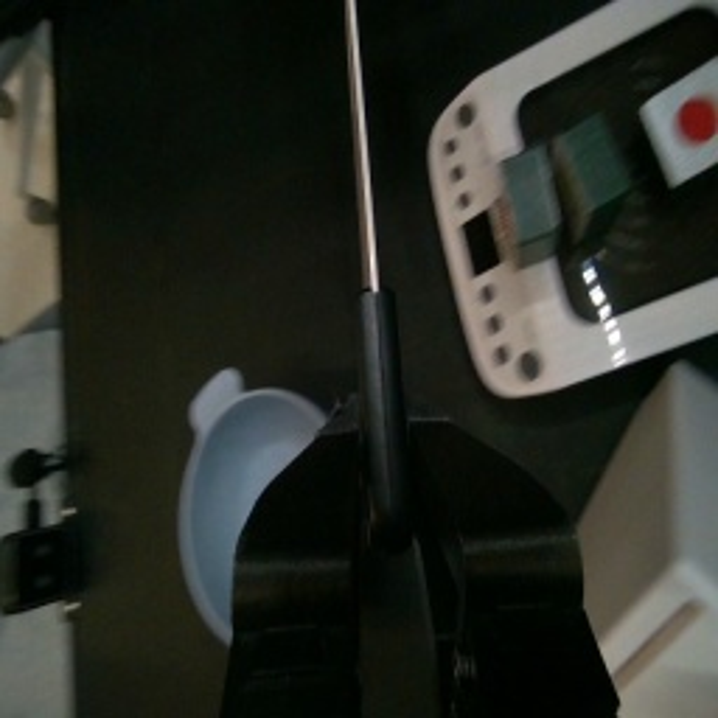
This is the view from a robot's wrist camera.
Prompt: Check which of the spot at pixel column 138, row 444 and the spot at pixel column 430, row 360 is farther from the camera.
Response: the spot at pixel column 138, row 444

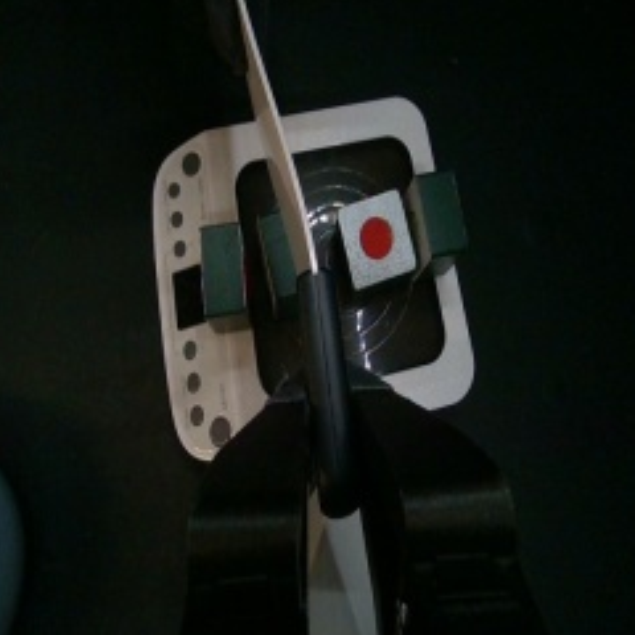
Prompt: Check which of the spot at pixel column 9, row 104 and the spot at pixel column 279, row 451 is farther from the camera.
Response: the spot at pixel column 9, row 104

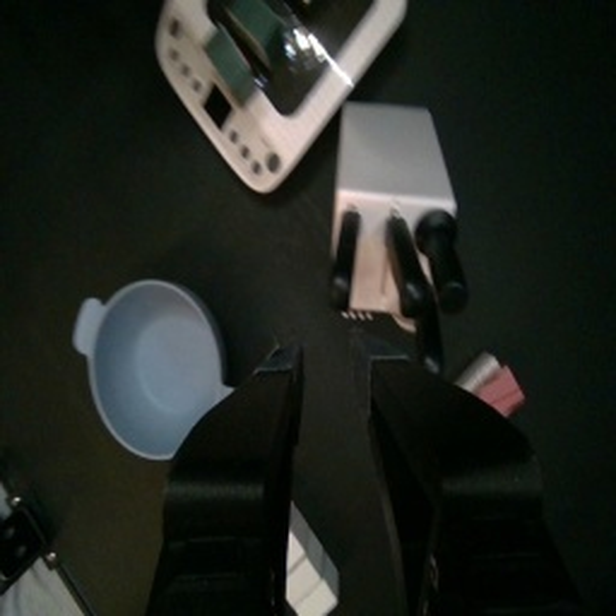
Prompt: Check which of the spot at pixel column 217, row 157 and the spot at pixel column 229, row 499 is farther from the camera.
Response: the spot at pixel column 217, row 157

